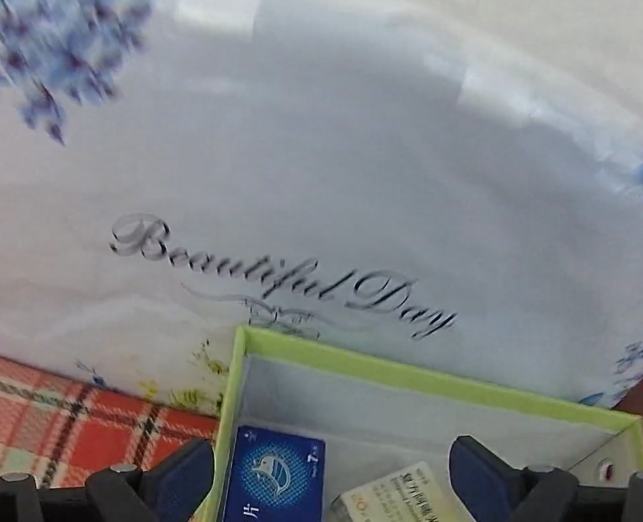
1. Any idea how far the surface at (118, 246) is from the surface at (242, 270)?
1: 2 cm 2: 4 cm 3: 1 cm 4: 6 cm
4: 6 cm
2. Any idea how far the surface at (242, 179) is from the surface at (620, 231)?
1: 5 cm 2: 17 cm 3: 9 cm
2: 17 cm
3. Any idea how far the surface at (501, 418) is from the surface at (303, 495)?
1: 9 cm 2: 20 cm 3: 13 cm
3: 13 cm
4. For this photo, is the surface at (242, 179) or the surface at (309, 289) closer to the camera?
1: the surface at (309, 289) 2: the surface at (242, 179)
2: the surface at (242, 179)
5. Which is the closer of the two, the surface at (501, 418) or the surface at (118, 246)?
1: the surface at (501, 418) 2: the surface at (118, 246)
2: the surface at (118, 246)
